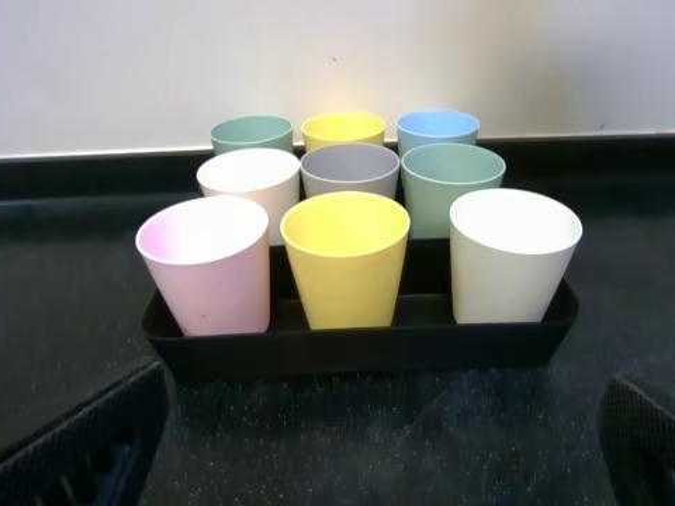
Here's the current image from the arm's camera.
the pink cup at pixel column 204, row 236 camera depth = 28.9cm
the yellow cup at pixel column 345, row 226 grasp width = 6.3cm
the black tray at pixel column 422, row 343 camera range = 27.2cm
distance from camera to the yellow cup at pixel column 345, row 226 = 30.0cm
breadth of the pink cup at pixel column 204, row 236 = 6.6cm
